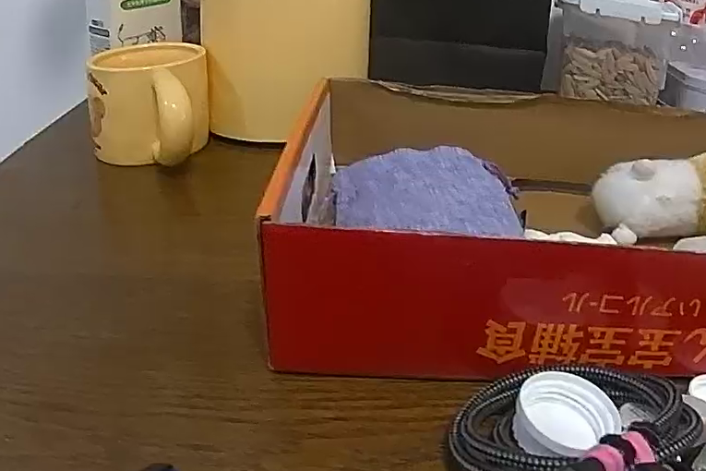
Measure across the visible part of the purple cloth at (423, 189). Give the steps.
True size ≈ 10.4 cm
Edges: (330, 184), (514, 194)
Size in the image = √((514 - 330)² + (194 - 184)²) = 184 px
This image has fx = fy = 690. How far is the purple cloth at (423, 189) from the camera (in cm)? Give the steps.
Distance from the camera = focal length × true size / size in the image = 690 × 10.4 / 184 = 39.0 cm
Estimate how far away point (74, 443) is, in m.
0.25
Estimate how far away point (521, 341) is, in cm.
27.8
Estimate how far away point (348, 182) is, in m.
0.39
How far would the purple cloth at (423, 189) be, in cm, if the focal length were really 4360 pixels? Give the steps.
Distance from the camera = focal length × true size / size in the image = 4360 × 10.4 / 184 = 246.4 cm
